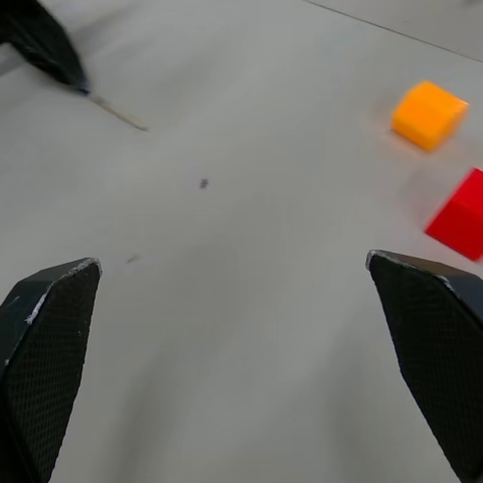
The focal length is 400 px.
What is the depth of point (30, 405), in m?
0.062
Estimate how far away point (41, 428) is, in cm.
6.5
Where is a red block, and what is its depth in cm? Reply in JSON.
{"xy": [480, 213], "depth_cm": 17.5}
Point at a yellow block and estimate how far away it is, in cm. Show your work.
Pixel: (429, 115)
Endpoints: (403, 100), (453, 130)
Apparent span = sqrt((453 - 403)^2 + (130 - 100)^2) = 58 px
Real span ≈ 3.4 cm
Distance = focal length * real span / apparent span = 400 * 3.4 / 58 = 23.4 cm
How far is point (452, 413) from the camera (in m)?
0.069
